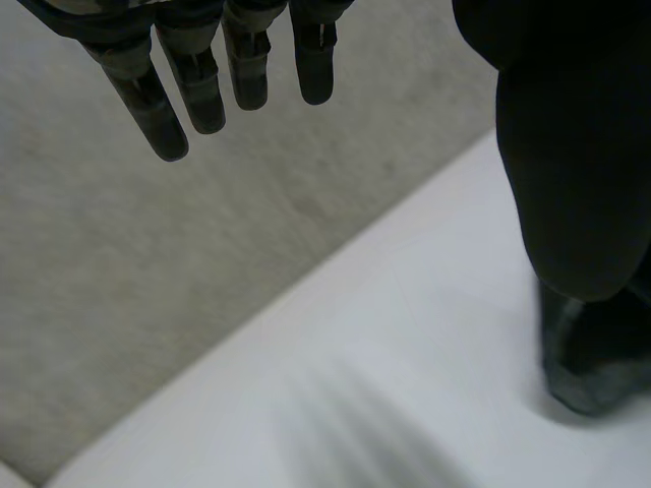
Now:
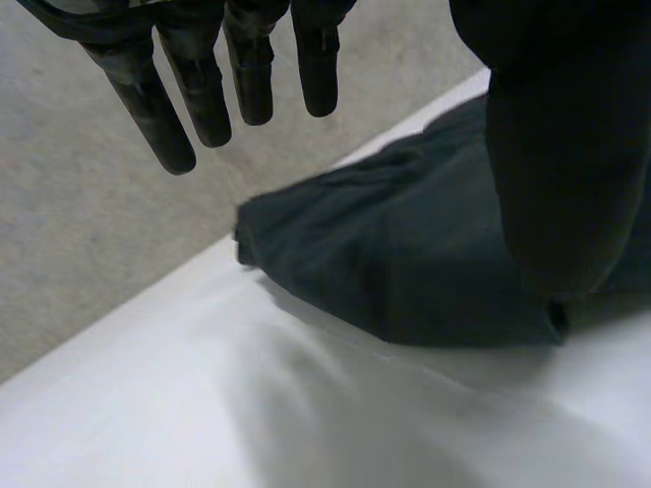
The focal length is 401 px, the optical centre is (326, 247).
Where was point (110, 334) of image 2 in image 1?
[219, 377]
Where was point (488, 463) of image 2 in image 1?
out of view
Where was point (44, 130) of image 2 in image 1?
[154, 202]
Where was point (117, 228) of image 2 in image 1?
[213, 279]
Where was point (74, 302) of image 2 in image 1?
[181, 344]
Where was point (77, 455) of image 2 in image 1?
out of view
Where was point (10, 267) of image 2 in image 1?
[132, 319]
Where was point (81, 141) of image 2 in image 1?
[183, 208]
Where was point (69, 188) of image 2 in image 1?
[174, 249]
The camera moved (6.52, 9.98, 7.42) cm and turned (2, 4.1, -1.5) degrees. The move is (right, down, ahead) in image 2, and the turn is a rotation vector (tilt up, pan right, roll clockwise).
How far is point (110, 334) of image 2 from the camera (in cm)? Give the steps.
Match in image 1: (219, 377)
Lens distortion: small
Without the rotation = (219, 377) rotated by (-2, -4.1, 1.5) degrees = (182, 392)
Disparity in x = 182 − 110 = 72 px
Pixels from centre = 182 − 326 = -144 px
Depth = (focal length × move right − pixels from centre × move ahead) / disparity = (401 × 6.52 − (-144) × 7.42) / 72 = (2614.52 − (-1068.48)) / 72 = 3683 / 72 = 51.2 cm
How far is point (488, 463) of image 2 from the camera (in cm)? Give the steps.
Match in image 1: out of view, so can't triangulate
Estimated depth ≈ 18.0 cm
